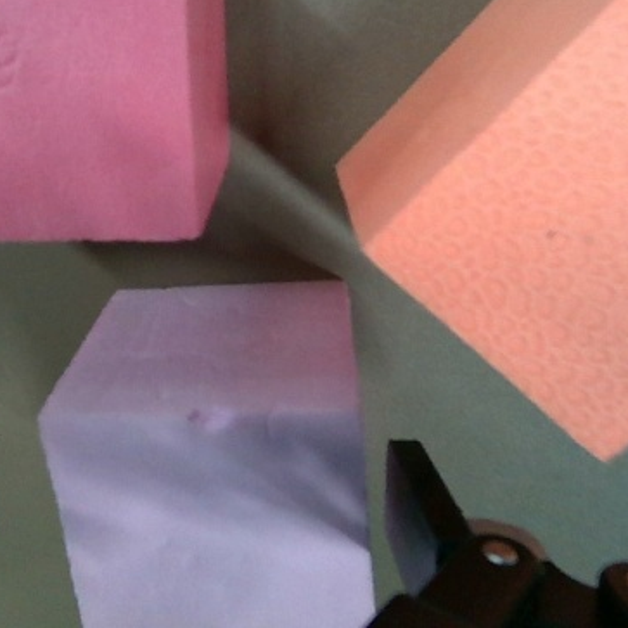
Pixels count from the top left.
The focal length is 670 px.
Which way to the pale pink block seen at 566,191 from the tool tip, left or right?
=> right
